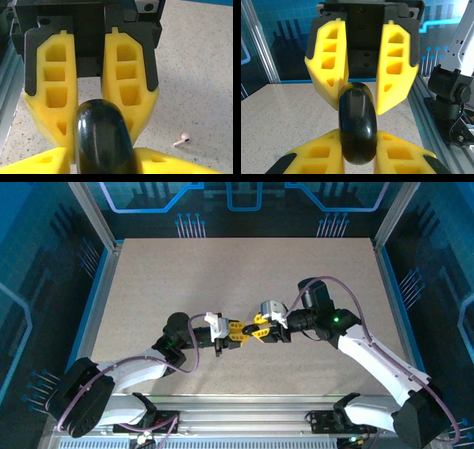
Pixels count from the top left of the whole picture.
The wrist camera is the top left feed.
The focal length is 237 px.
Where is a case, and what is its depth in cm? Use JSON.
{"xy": [105, 156], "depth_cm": 7.8}
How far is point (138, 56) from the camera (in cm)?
12.3
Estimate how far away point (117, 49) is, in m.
0.126
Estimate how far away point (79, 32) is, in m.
0.150
